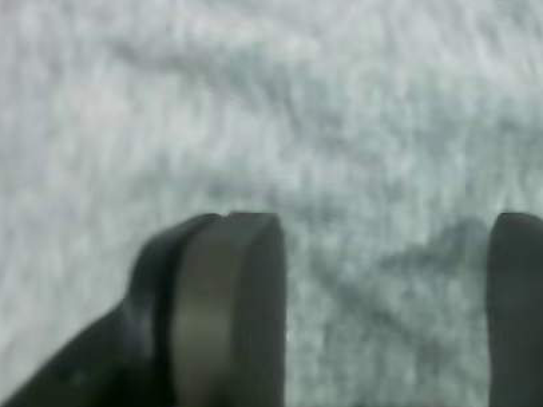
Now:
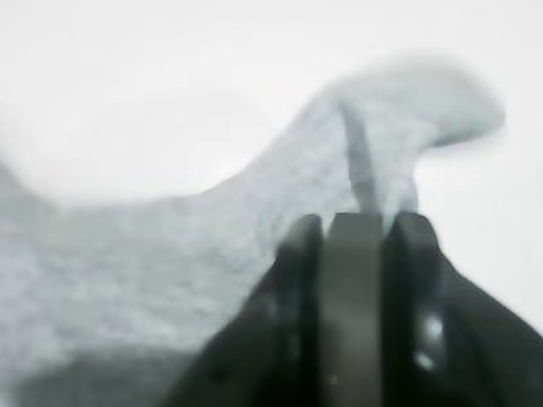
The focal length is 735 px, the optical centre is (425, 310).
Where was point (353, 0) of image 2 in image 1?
out of view
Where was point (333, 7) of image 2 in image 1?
out of view
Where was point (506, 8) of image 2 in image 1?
out of view
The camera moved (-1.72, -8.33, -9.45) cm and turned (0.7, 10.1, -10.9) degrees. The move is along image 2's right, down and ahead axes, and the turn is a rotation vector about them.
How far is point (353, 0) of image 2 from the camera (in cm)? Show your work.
Same point in image 1: out of view, so can't triangulate
Depth ≈ 20.3 cm
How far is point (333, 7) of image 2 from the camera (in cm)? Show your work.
Same point in image 1: out of view, so can't triangulate
Depth ≈ 20.2 cm
